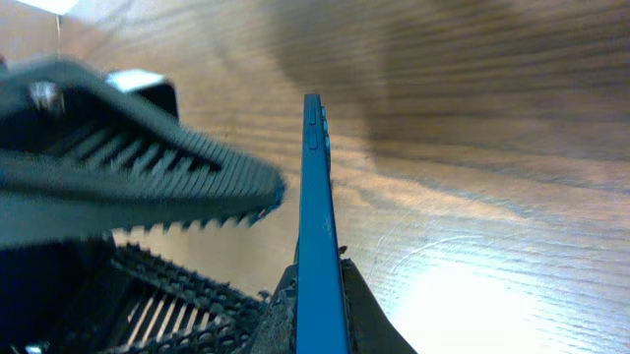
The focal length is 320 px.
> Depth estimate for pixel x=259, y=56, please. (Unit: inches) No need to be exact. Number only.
12
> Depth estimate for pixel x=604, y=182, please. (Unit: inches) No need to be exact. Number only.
6
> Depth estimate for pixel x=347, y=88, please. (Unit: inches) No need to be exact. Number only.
9
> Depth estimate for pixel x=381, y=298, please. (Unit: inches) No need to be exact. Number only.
9
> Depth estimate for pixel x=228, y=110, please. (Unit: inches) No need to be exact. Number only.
13
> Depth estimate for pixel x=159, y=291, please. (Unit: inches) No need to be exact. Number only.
5
